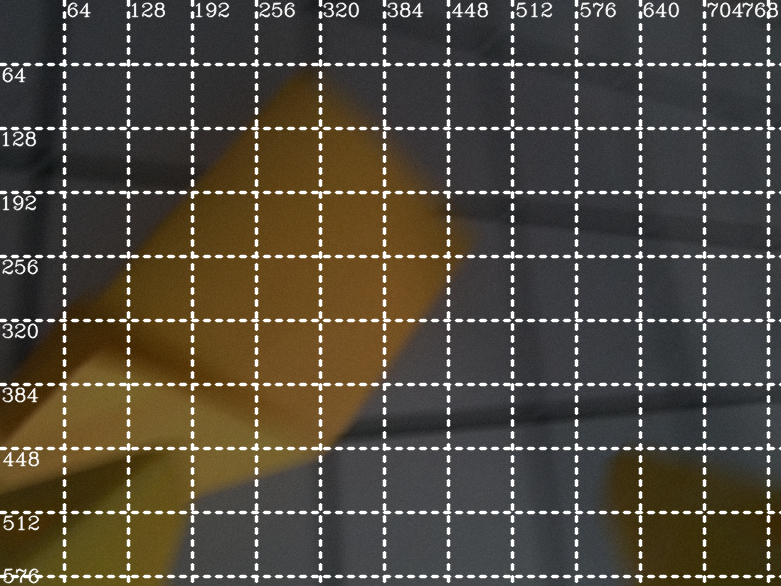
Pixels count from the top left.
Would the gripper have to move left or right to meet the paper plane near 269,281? left
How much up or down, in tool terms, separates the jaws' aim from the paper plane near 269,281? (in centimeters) up by 0.4cm
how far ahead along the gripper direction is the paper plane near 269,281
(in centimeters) 7.9cm
